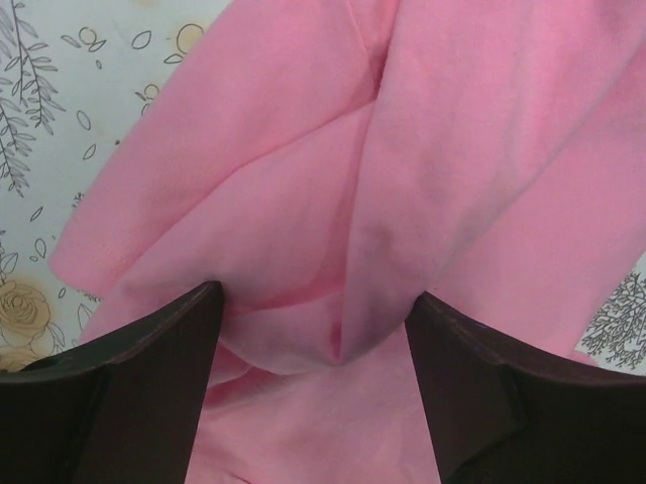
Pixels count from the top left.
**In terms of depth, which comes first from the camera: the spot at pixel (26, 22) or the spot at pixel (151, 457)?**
spot at pixel (151, 457)

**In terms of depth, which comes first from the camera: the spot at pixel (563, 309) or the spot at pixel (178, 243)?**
spot at pixel (178, 243)

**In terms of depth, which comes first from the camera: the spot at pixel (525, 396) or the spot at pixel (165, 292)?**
spot at pixel (525, 396)

